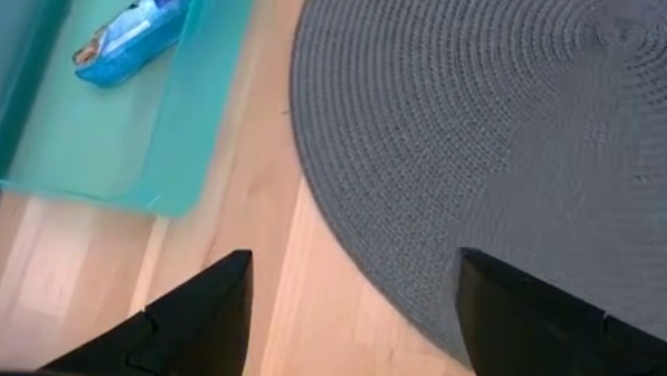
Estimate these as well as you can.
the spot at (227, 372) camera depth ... 8.4 cm
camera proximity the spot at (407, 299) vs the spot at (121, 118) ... The spot at (407, 299)
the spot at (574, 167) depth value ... 26.0 cm
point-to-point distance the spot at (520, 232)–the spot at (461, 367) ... 7.2 cm
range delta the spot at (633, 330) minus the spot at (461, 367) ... -17.4 cm
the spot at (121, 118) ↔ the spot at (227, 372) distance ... 31.0 cm
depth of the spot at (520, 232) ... 25.7 cm
